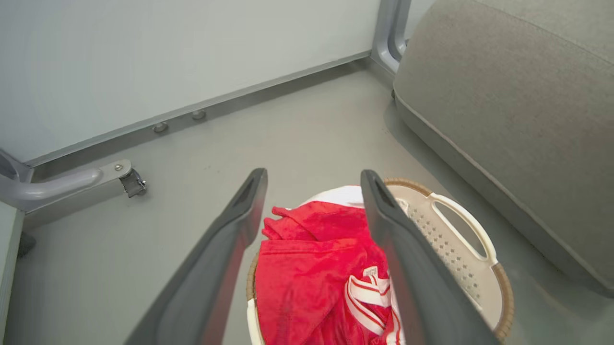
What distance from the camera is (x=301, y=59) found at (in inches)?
24.34

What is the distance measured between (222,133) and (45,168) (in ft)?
1.429

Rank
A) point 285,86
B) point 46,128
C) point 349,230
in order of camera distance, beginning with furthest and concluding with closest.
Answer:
point 285,86 > point 46,128 > point 349,230

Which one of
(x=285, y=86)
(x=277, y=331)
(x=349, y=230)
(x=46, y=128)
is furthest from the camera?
(x=285, y=86)

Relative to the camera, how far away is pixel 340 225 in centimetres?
33.0

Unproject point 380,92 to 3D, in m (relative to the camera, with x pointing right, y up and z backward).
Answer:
(0.218, 0.219, -0.698)

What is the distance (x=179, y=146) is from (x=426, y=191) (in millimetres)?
556

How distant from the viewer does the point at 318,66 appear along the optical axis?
66.2 cm

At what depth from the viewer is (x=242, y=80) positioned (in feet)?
1.912

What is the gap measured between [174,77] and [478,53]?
563 millimetres

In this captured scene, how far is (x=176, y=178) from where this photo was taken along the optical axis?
0.529m

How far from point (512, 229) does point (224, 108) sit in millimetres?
731

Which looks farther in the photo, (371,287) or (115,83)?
(115,83)

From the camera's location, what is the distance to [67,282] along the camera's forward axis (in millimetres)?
400

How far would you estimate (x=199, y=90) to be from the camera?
0.545 metres

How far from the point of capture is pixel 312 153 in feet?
1.861

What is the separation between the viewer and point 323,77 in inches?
29.15

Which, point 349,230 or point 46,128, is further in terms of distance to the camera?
point 46,128

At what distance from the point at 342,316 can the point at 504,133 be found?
13.72 inches

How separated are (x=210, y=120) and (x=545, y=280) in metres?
0.798

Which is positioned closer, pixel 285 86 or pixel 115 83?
pixel 115 83

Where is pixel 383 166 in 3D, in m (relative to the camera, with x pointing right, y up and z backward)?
(0.175, -0.001, -0.542)

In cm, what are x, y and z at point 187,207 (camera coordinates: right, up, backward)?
(-25.0, -8.7, -48.8)
